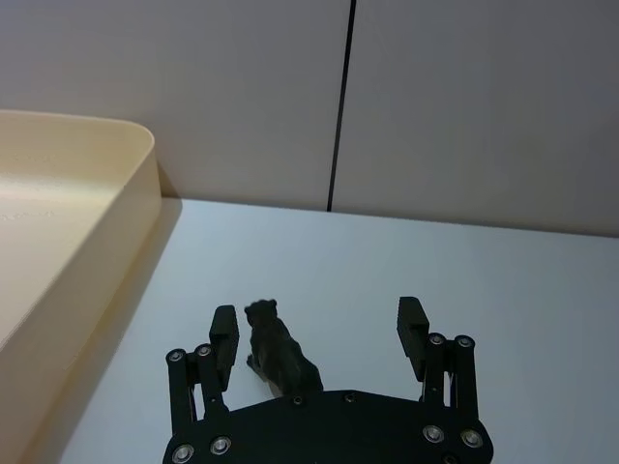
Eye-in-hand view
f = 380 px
Let me know how far beyond the point at column 459, row 345 the dark toy near column 275, row 353 sits along the viewing direction.
About 0.060 metres further away.

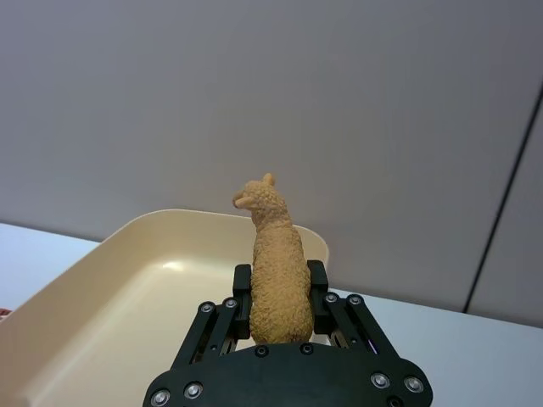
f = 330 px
Let me know how far beyond the point at column 490, row 103 the point at column 27, row 172 sits along the viewing direction.
About 0.201 metres further away.

